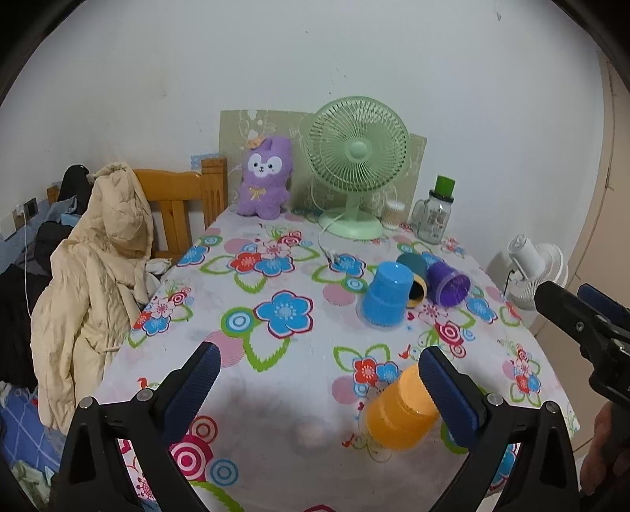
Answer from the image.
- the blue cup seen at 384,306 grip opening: 59 mm
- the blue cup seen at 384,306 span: 91 mm
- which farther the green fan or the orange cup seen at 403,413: the green fan
